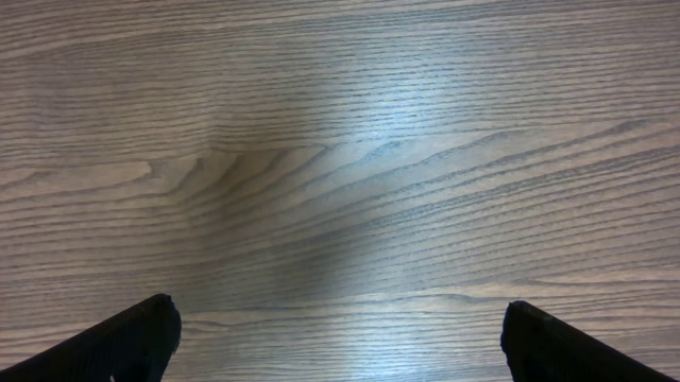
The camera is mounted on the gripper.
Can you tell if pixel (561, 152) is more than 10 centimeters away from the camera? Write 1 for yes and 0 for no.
1
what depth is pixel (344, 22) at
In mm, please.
Estimated at 245 millimeters.
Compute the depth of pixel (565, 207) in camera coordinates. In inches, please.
It's roughly 10.6 inches from the lens.
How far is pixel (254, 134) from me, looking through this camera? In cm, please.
Maybe 25.5 centimeters.
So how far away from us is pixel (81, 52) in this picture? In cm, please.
24.4 centimeters from the camera.
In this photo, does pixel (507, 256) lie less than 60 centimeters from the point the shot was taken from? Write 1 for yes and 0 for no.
1
